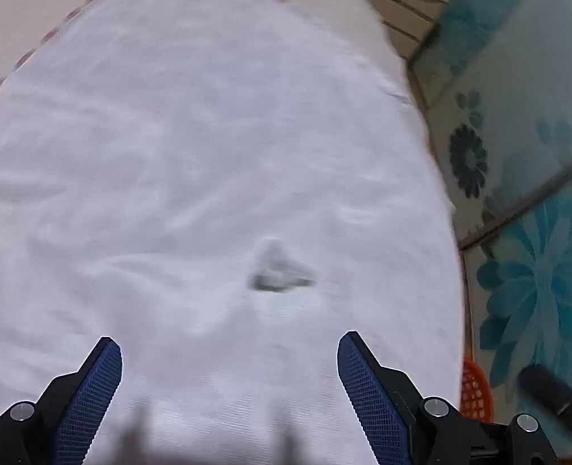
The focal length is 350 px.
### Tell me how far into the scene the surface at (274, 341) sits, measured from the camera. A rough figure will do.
Maybe 8 inches.

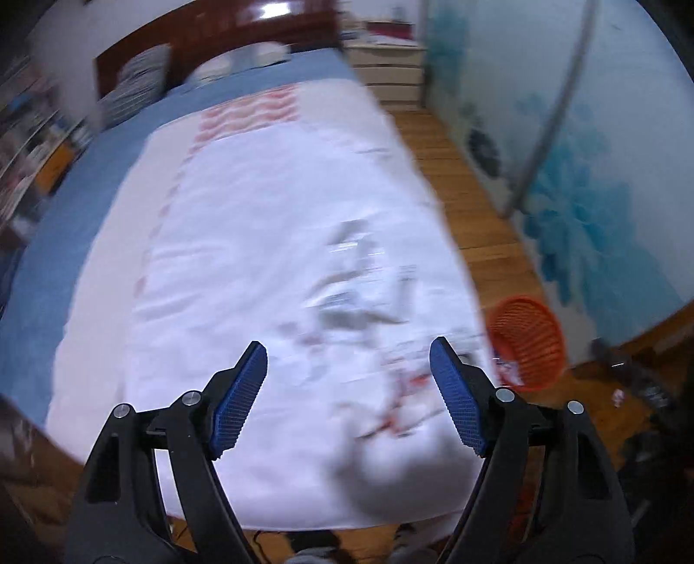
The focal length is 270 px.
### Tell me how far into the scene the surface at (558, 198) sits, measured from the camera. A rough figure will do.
Maybe 25 inches.

